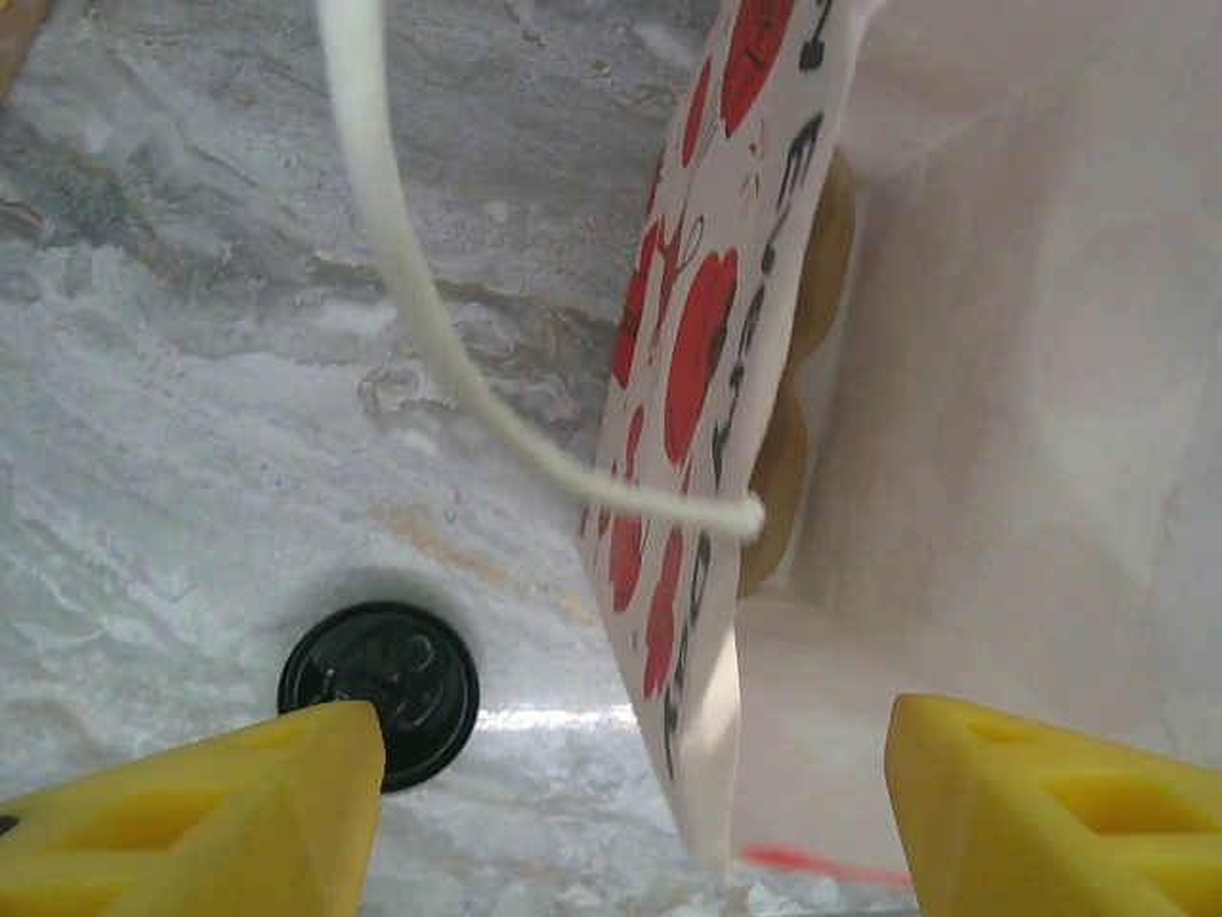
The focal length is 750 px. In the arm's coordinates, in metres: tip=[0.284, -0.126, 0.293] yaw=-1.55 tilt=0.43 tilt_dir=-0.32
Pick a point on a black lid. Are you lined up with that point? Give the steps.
Black lid: at (388, 654)
Going straight down, the gripper lands at: (546, 506)
Error right in the image: about -0.076 m
Error up in the image: about -0.068 m
Image right, in the arm's axes = (cos(yaw), sin(yaw)) = (cos(-1.55), sin(-1.55)) = (0.021, -1.000)
Image up, in the arm's axes = (-sin(yaw), cos(yaw)) = (1.000, 0.021)
Move = error right * image right + error up * image up = -0.076 * (0.021, -1.000) + (-0.068) * (1.000, 0.021) = (-0.070, 0.075) m
Goal = tip + move = (0.284, -0.126) + (-0.070, 0.075) = (0.214, -0.051) m
Length of the move = sqrt((-0.070)^2 + 0.075^2) = 0.103 m
Lined up (within 0.02 m)? 0.103 >= 0.02, so no
